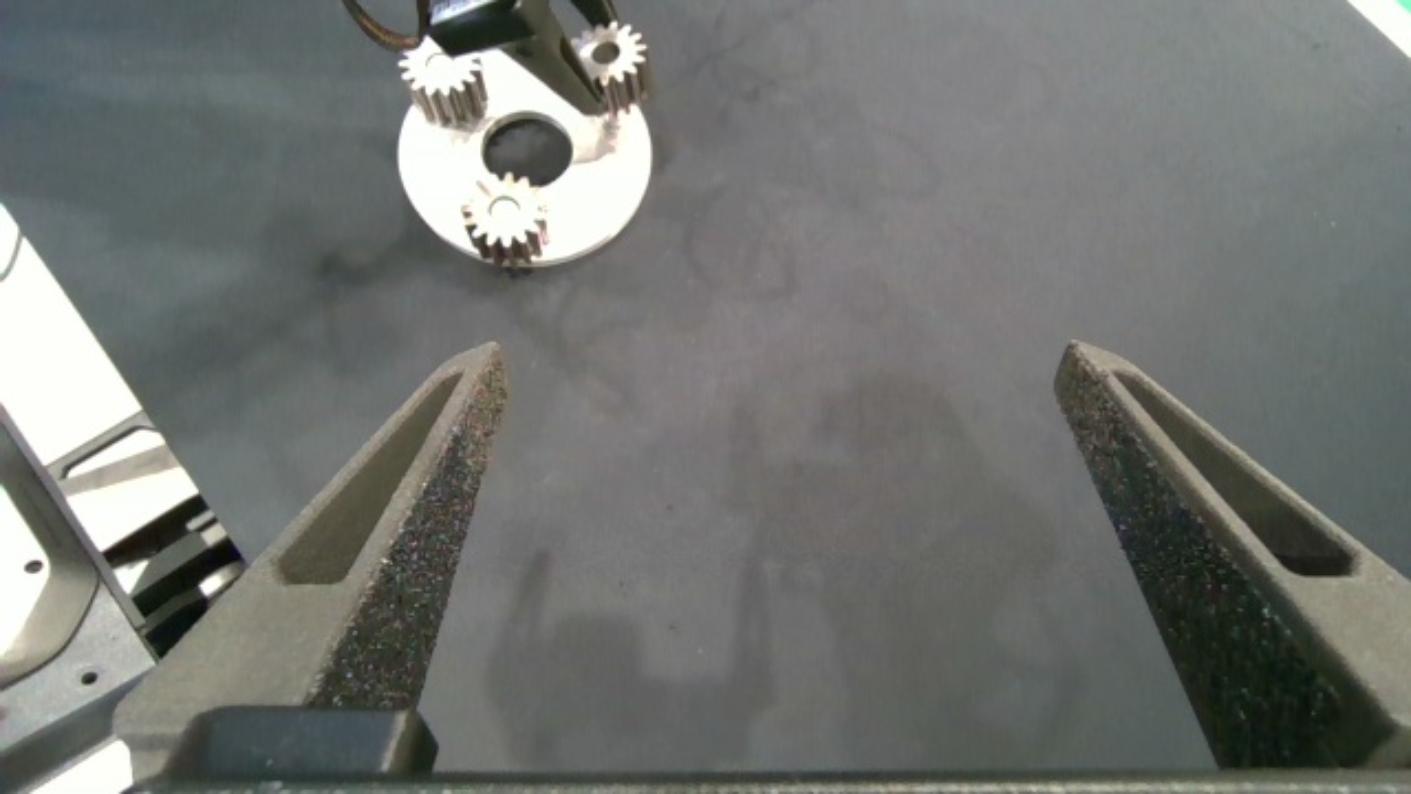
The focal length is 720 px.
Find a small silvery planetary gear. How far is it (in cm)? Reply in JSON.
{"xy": [444, 78], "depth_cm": 37.7}
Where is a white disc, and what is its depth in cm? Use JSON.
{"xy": [596, 195], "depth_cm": 39.6}
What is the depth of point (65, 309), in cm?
38.7
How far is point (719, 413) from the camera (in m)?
0.38
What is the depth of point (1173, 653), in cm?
9.2
